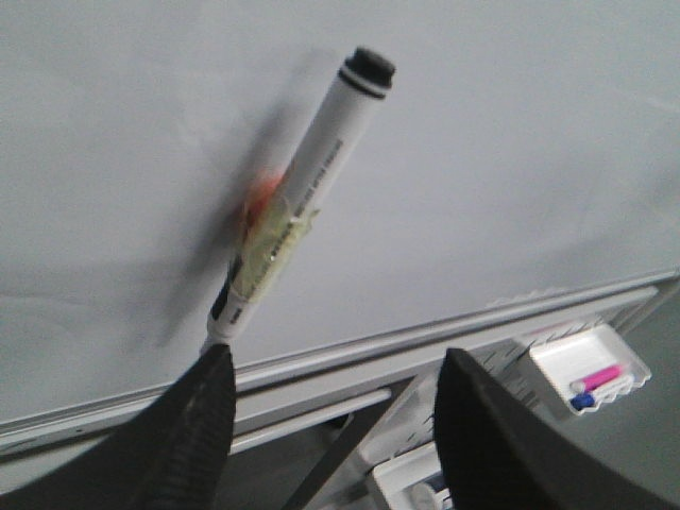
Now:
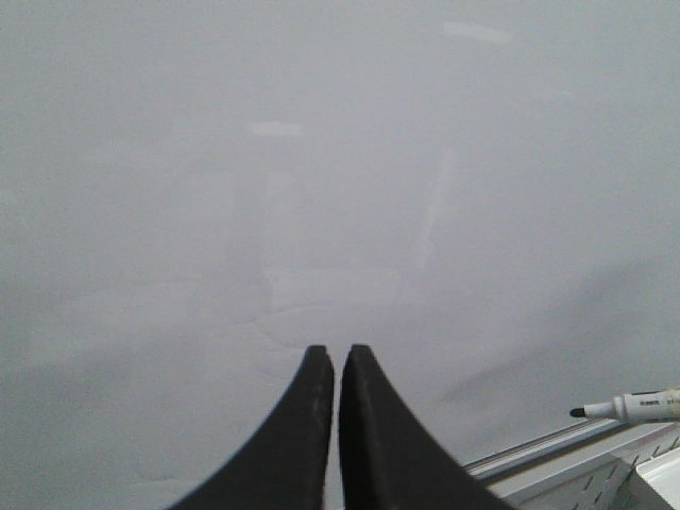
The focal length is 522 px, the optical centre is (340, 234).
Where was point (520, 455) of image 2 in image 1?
[450, 325]
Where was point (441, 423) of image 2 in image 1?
[398, 279]
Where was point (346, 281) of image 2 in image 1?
[378, 38]
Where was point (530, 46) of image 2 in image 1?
out of view
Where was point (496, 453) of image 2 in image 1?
[431, 319]
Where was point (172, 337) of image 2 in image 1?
[70, 37]
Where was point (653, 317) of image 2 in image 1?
[624, 206]
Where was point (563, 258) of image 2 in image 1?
[604, 106]
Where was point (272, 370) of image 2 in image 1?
[229, 157]
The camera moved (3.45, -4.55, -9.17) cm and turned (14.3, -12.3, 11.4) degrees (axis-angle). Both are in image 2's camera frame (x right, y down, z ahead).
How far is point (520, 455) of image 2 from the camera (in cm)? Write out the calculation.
Match in image 1: (450, 325)
Lens distortion: small
With the camera's turn undone = (450, 325) rotated by (-14.3, 12.3, -11.4) degrees = (622, 441)
Disparity in x = 622 - 520 = 102 px
Pixels from centre = 622 - 340 = 282 px
Depth = (focal length * move right - pixels from centre * move ahead) / disparity = (522 * 3.45 - 282 * (-9.17)) / 102 = (1800.9 - (-2585.94)) / 102 = 4386.84 / 102 = 43.0 cm
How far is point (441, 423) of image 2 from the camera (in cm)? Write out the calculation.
Match in image 1: (398, 279)
Lens distortion: small
With the camera's turn undone = (398, 279) rotated by (-14.3, 12.3, -11.4) degrees = (545, 396)
Disparity in x = 545 - 441 = 104 px
Pixels from centre = 545 - 340 = 205 px
Depth = (focal length * move right - pixels from centre * move ahead) / disparity = (522 * 3.45 - 205 * (-9.17)) / 104 = (1800.9 - (-1879.85)) / 104 = 3680.75 / 104 = 35.4 cm
